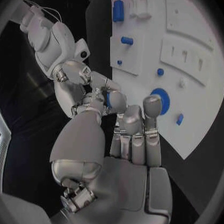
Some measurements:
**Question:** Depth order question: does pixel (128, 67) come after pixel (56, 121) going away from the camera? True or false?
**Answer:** false

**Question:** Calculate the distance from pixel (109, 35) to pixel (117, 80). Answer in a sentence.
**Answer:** Going straight from pixel (109, 35) to pixel (117, 80) covers 17.6 cm.

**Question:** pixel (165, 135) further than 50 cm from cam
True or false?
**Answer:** false

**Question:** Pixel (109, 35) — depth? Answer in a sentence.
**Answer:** The photo places pixel (109, 35) at a depth of 25.8 cm.

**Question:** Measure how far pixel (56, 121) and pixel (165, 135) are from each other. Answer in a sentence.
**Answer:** The Euclidean distance from pixel (56, 121) to pixel (165, 135) measures 111.5 cm.

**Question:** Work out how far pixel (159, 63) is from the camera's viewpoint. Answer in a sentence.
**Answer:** As far as I can tell, pixel (159, 63) is 14.5 cm from the camera.

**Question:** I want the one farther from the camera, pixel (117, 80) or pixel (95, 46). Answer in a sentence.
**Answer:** Of the pair pixel (117, 80) and pixel (95, 46), the one farther out is pixel (95, 46).

